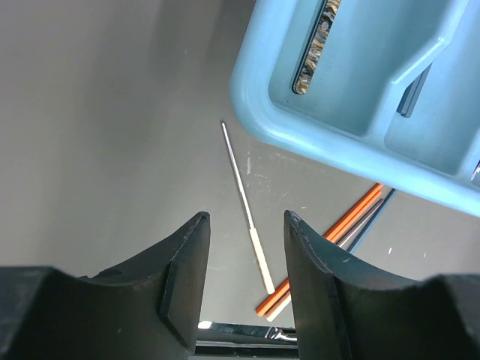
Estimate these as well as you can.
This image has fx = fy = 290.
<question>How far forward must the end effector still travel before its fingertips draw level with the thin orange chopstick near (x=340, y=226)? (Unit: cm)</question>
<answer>About 8.4 cm, forward only.</answer>
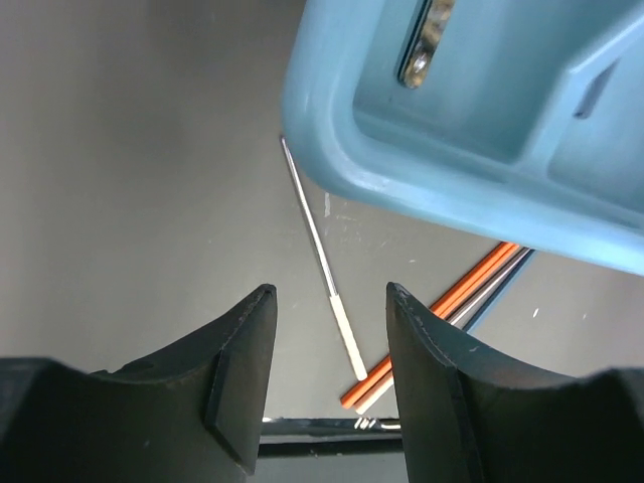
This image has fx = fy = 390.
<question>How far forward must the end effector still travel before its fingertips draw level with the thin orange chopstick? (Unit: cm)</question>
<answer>About 9.6 cm, forward only.</answer>
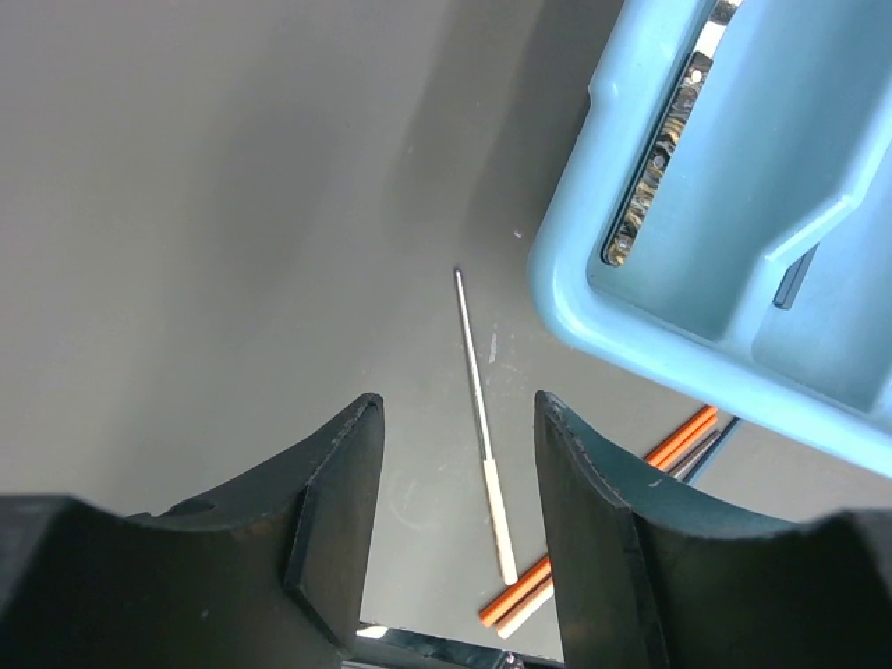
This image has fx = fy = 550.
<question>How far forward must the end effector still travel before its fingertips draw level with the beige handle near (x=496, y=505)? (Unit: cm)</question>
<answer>About 4.3 cm, forward only.</answer>
